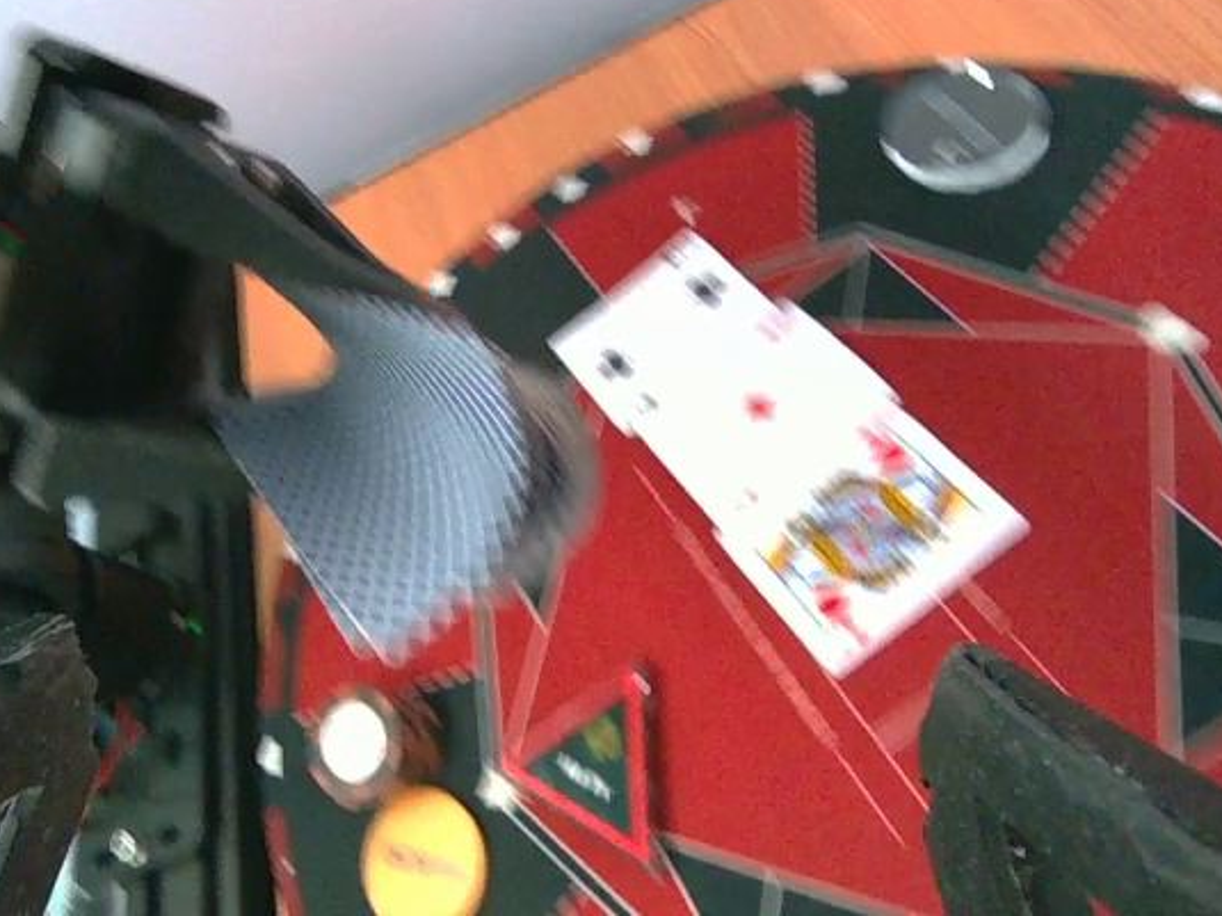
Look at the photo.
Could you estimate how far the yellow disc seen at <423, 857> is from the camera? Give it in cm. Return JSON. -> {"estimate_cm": 32.7}
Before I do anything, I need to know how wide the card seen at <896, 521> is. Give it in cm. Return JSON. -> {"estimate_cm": 8.4}
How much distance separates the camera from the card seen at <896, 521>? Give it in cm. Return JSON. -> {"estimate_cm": 31.8}
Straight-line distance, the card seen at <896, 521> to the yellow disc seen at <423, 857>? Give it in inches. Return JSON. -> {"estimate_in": 8.3}
